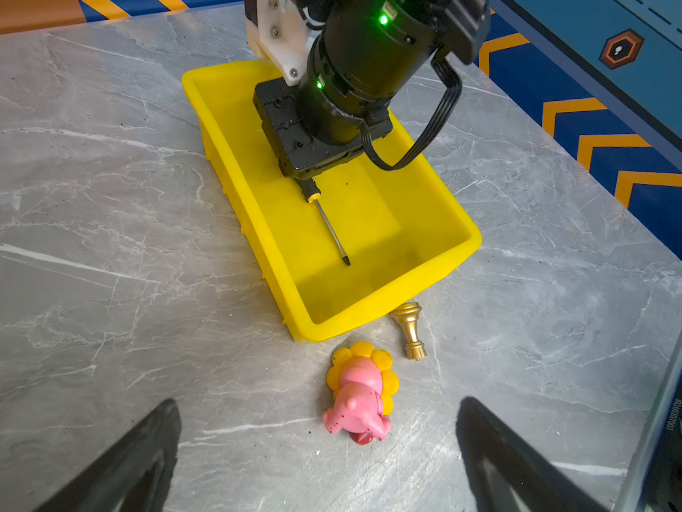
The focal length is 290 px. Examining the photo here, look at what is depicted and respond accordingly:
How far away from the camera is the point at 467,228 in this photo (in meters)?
0.26

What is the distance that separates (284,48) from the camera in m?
0.21

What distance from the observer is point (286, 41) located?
0.21 meters

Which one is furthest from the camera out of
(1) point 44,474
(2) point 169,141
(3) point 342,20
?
(2) point 169,141

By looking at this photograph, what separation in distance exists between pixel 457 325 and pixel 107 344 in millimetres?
311

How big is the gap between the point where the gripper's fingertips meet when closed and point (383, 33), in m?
0.15

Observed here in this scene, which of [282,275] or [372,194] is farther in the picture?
[372,194]

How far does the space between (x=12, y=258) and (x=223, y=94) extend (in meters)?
0.21

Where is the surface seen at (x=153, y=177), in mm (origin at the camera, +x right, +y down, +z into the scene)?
(-186, -72, 269)

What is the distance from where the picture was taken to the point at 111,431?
0.618 ft

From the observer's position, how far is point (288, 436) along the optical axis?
0.22 meters

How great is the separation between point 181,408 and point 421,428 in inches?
7.66

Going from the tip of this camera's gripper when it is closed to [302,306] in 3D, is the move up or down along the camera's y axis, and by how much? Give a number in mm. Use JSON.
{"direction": "up", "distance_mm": 19}

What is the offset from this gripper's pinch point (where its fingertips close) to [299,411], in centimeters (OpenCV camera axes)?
(-2.7, 6.7, 13.4)

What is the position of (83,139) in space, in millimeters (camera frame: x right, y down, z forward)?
(-254, -107, 263)

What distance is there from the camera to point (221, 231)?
0.27 meters

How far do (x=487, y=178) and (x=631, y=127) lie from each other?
28.1cm

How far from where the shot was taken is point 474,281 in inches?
13.08

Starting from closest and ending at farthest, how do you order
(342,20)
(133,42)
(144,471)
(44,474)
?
(144,471) < (342,20) < (44,474) < (133,42)

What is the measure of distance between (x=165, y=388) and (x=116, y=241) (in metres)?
0.13

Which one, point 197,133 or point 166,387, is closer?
point 166,387

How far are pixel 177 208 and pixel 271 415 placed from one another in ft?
0.63

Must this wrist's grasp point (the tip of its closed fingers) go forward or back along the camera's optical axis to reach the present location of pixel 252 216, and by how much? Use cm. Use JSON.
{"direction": "forward", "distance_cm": 10.5}

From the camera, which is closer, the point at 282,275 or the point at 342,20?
the point at 342,20

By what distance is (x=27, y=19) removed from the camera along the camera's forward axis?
1.015 ft

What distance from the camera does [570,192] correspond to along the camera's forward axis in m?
0.46

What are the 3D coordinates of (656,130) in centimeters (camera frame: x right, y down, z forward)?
(47.7, -17.8, 46.7)
